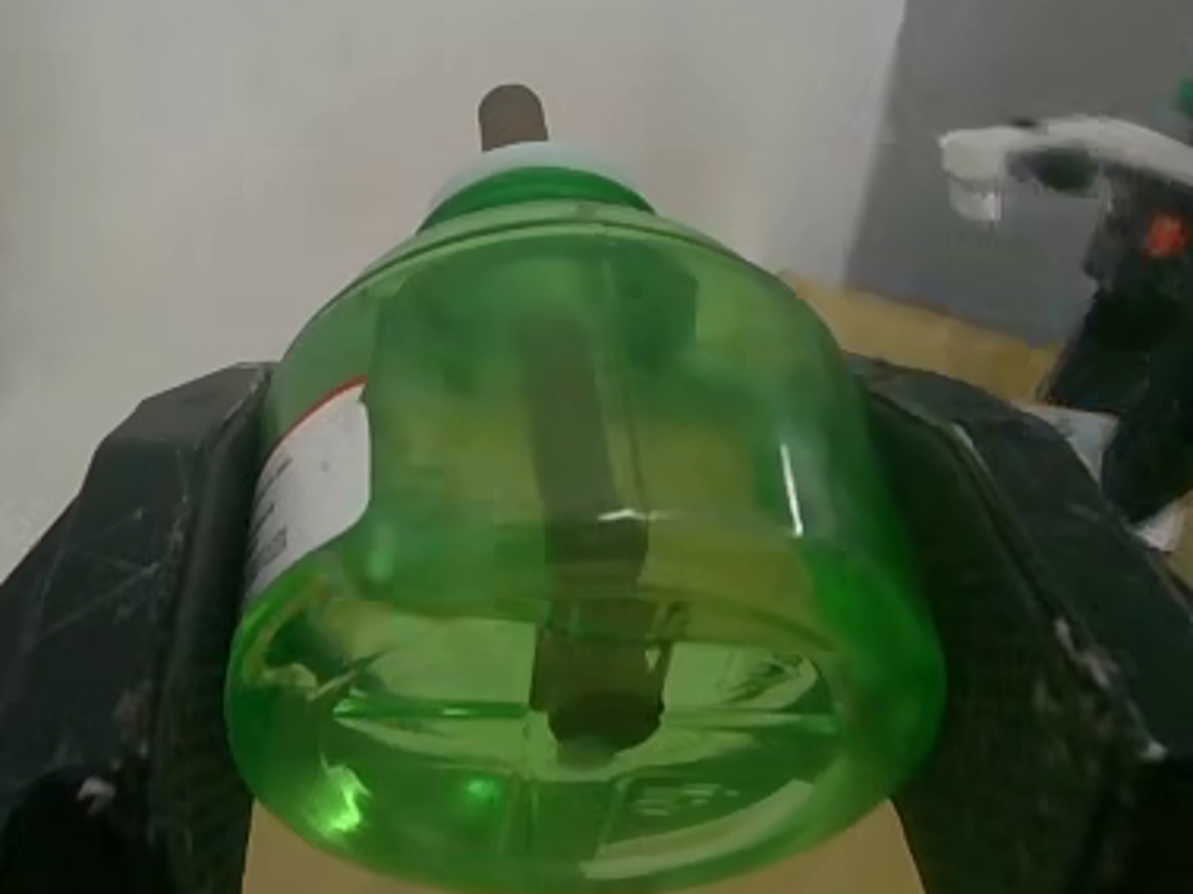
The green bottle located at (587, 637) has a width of 4.7 cm.
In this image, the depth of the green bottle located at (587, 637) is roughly 7.0 cm.
